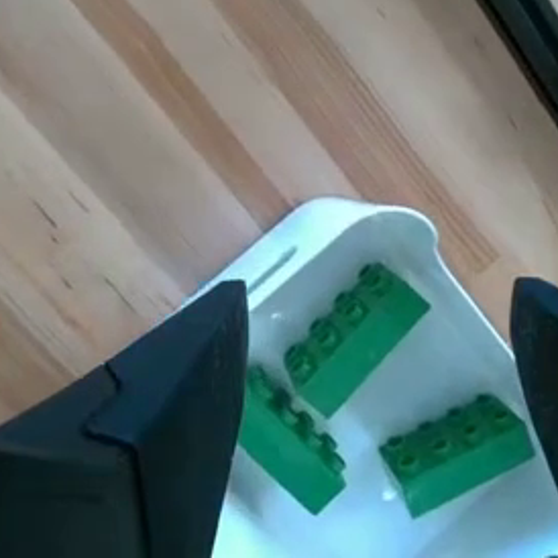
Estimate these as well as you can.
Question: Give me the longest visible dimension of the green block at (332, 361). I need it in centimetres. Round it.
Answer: 6 centimetres

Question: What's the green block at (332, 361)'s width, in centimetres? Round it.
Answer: 3 centimetres

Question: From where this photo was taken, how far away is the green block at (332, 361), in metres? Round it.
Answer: 0.28 metres

